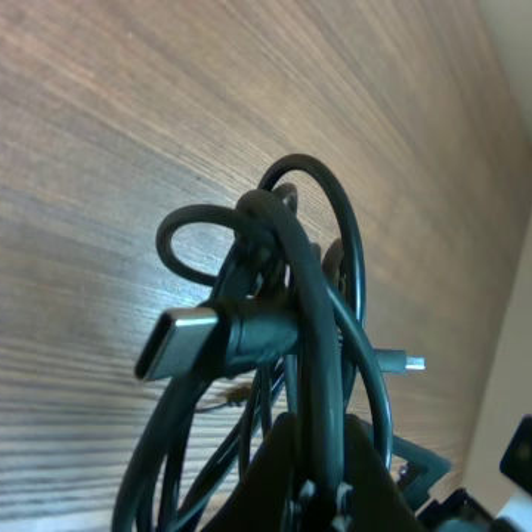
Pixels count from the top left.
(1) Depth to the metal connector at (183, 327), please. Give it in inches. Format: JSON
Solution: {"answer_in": 3.3}
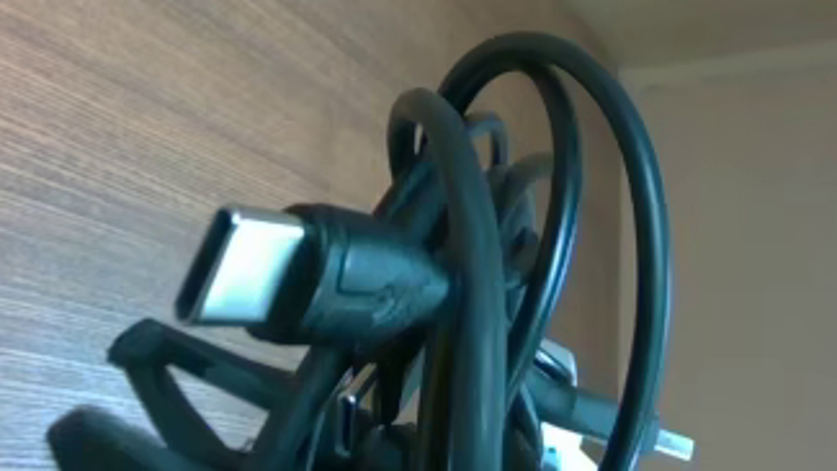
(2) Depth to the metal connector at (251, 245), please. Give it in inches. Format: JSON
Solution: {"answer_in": 3.5}
